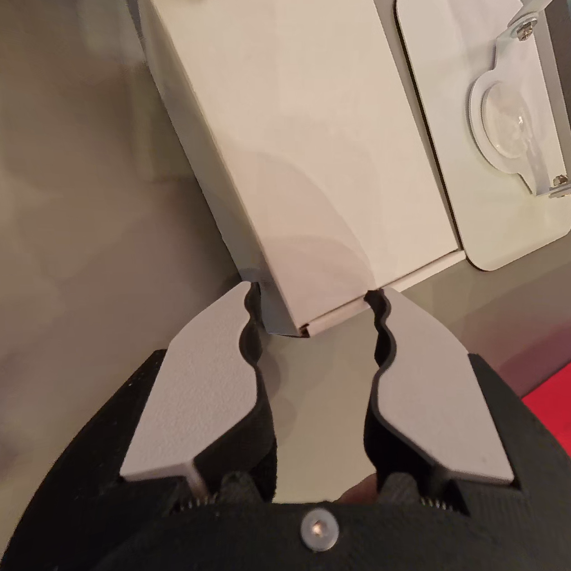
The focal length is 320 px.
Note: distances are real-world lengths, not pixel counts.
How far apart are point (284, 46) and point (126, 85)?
83 mm

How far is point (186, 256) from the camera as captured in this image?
6.84 inches

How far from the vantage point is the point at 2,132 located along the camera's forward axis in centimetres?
15.5

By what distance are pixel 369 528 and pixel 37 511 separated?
5.7 centimetres

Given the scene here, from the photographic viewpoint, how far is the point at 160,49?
5.71 inches

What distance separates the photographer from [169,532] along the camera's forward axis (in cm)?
4.8

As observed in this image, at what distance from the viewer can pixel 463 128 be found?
252mm

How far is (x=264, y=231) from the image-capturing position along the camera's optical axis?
5.25 inches

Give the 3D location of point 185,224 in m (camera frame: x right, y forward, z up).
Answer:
(-0.051, 0.176, 0.030)

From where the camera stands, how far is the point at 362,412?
0.197m

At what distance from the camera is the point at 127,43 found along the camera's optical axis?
0.178 meters

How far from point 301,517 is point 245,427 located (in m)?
0.024

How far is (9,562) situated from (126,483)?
0.66 inches

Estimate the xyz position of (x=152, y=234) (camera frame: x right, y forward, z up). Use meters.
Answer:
(-0.065, 0.170, 0.024)

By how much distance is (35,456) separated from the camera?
0.142m

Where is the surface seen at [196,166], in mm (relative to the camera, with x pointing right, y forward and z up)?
(-42, 168, 58)

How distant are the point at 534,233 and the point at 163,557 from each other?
0.346m

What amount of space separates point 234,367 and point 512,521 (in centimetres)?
6.7
